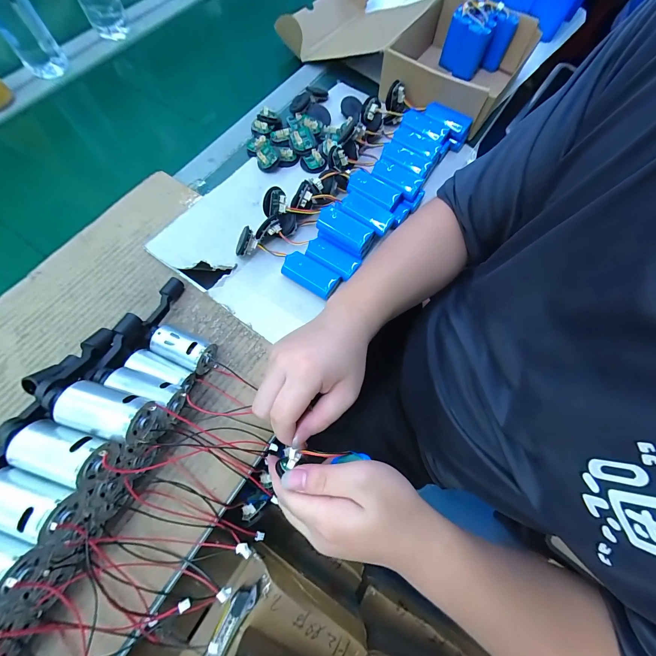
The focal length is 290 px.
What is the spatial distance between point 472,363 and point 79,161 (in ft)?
2.633

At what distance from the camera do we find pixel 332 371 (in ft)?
0.771

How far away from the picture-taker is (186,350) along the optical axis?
301 mm

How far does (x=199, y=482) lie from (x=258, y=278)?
0.759 ft

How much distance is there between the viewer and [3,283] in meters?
0.604

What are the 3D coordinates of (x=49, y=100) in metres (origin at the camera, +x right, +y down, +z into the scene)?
(-0.469, -0.383, 0.492)

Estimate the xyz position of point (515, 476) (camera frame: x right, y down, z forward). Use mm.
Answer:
(170, 135, 265)

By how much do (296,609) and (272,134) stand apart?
2.425 ft

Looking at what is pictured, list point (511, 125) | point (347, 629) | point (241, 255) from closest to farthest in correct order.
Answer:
1. point (241, 255)
2. point (347, 629)
3. point (511, 125)

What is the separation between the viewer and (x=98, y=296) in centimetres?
35.1

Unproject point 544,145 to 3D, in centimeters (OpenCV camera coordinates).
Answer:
(17.2, -14.5, 23.2)

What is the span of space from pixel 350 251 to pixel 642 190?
0.829 ft

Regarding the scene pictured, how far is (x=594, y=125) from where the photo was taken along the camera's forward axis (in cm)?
19.7

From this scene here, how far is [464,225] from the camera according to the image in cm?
32.3

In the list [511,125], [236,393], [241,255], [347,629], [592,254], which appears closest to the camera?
[592,254]

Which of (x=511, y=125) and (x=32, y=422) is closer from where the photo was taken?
(x=32, y=422)

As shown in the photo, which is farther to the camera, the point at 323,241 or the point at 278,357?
the point at 323,241

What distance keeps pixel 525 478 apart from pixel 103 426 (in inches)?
13.59

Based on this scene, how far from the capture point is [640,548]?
168 mm

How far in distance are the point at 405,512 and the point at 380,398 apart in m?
0.247

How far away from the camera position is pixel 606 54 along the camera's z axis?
0.645 feet

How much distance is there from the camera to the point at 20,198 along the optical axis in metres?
0.548
